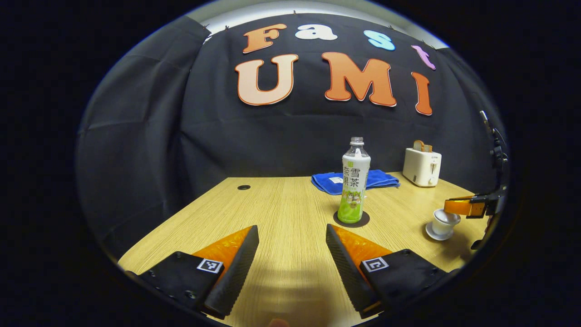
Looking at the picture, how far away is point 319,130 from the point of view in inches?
21.82

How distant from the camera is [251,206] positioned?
1.233 feet

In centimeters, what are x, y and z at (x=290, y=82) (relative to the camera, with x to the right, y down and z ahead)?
(-0.4, -37.5, 48.2)

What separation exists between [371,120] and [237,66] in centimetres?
64.1

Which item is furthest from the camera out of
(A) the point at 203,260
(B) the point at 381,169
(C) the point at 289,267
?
(B) the point at 381,169

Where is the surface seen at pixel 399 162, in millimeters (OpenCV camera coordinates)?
(597, -27, 642)

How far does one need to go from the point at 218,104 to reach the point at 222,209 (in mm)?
463

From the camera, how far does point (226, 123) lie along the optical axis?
0.527 metres

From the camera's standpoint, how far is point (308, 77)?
46.6 centimetres

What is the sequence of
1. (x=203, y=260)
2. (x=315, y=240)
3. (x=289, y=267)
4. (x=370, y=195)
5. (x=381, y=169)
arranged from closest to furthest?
1. (x=203, y=260)
2. (x=289, y=267)
3. (x=315, y=240)
4. (x=370, y=195)
5. (x=381, y=169)

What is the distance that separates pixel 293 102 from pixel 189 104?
48.1 centimetres

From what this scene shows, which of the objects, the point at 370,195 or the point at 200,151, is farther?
the point at 200,151

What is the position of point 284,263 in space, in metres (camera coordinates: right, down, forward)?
(-0.011, 0.172, 0.180)

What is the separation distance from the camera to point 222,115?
0.514m

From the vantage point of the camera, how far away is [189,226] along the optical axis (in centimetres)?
25.3

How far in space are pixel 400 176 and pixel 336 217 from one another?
0.497 metres

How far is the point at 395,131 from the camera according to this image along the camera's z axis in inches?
22.57

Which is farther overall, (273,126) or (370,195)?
(273,126)

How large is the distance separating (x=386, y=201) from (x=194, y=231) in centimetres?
51.0

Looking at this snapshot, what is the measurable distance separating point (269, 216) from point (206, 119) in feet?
1.685

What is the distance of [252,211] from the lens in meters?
0.348

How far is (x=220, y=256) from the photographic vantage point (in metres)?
0.077

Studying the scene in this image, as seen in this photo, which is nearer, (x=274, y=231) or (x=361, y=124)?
(x=274, y=231)
